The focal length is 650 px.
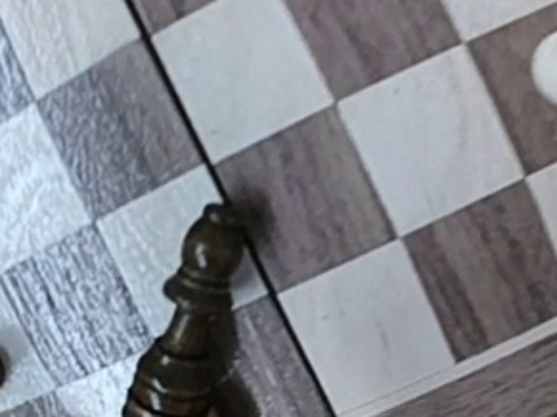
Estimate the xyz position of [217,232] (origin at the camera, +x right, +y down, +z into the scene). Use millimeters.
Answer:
(-12, 5, 124)

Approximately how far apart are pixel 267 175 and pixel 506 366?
6.6 centimetres

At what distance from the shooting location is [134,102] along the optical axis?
13.6cm

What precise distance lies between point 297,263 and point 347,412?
0.035 metres

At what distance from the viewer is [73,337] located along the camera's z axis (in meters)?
0.144

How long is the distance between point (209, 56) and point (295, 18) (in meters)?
0.019

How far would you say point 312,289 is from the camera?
0.136 metres

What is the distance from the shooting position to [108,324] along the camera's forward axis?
142 mm

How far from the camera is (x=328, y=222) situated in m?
0.134

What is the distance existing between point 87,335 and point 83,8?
0.242ft

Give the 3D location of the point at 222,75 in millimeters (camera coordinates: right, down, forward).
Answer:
(-11, -28, 133)

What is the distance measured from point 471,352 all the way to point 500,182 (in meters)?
0.037

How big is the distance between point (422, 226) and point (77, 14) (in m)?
0.087

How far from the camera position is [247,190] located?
0.135 metres

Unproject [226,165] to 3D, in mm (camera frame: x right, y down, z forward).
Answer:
(-11, -9, 135)

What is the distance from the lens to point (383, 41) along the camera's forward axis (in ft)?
0.424

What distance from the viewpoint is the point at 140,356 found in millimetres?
132

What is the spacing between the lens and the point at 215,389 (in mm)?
140
